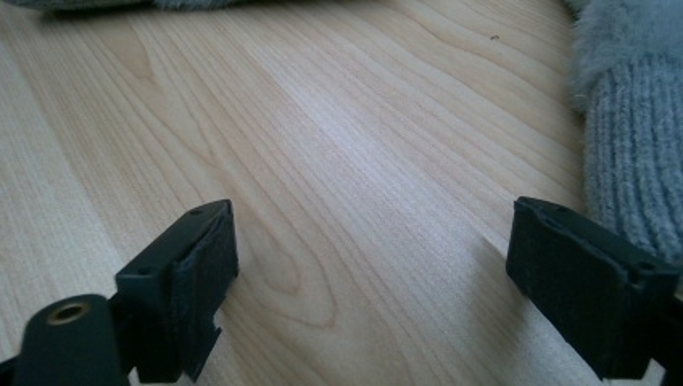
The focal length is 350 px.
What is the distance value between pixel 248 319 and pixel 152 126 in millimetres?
81

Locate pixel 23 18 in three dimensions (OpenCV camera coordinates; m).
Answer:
(-0.142, -0.079, 0.157)

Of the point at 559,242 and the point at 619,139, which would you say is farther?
the point at 619,139

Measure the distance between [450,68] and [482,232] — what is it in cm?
7.2

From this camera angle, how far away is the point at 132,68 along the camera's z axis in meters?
0.142

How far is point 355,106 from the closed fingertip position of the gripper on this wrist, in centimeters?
4.6

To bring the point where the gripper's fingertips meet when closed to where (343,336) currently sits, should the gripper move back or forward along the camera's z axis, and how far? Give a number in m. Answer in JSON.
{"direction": "back", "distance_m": 0.019}

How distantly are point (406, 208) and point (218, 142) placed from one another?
0.228 ft

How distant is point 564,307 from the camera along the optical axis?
7.2 cm

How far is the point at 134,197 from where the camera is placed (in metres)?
0.113

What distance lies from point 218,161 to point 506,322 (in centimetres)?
10.2

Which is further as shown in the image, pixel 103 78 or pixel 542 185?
pixel 103 78

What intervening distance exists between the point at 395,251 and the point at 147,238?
76 millimetres

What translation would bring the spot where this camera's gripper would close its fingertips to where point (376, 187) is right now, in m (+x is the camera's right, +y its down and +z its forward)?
(0.003, -0.010, 0.003)

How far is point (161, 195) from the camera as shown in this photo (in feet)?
0.372

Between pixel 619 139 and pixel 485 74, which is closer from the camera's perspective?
pixel 619 139

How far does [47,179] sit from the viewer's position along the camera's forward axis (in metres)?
0.117

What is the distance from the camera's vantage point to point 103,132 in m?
0.126

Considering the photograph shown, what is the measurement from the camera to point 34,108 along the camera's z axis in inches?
5.19

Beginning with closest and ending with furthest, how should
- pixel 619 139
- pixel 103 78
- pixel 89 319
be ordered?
pixel 89 319 → pixel 619 139 → pixel 103 78

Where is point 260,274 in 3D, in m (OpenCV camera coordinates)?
(-0.023, 0.023, 0.101)

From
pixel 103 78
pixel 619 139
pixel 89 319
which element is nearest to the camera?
pixel 89 319

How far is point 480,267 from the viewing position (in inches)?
4.01

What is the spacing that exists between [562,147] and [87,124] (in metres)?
0.172

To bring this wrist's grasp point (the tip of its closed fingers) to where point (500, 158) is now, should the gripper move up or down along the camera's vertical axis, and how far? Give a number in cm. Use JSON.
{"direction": "up", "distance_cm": 2.1}

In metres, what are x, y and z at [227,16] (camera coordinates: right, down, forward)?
(-0.051, -0.081, 0.158)

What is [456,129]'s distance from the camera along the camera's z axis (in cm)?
12.7
